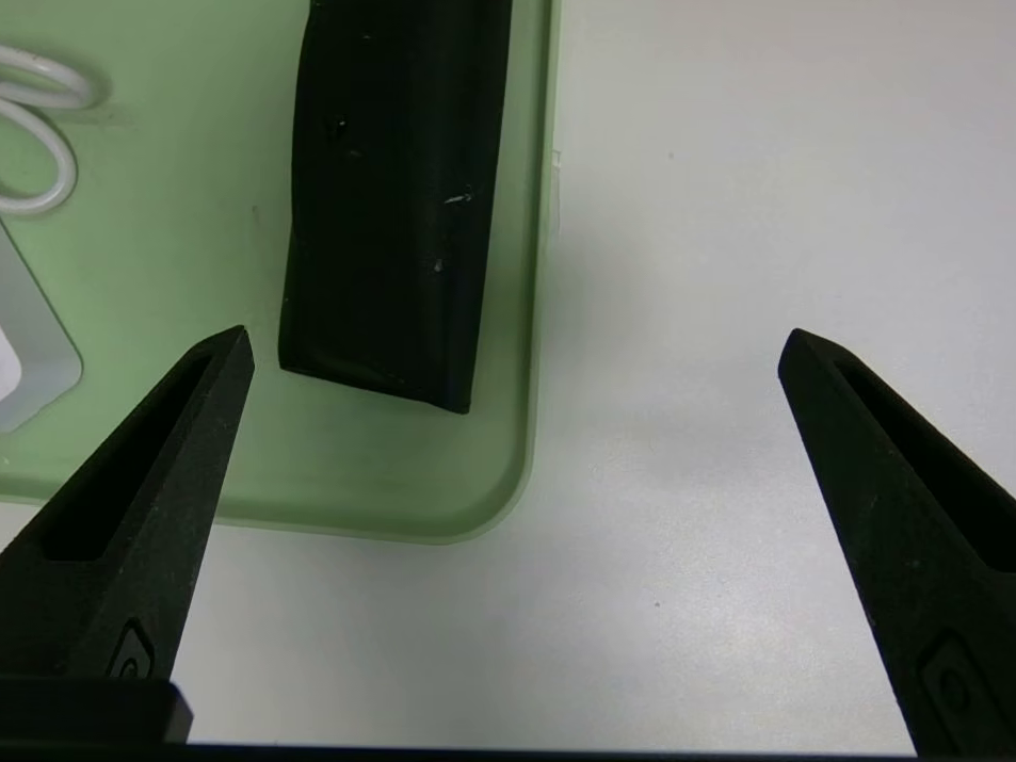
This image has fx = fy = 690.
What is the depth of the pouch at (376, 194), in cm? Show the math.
Actual span: about 6.5 cm
Edges: (292, 187), (492, 205)
Span in the image = sqrt((492 - 292)^2 + (205 - 187)^2) = 201 px
Distance from the camera = focal length * actual span / span in the image = 690 * 6.5 / 201 = 22.3 cm
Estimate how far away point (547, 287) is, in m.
0.246
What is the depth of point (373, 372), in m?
0.225
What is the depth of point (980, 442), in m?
0.228
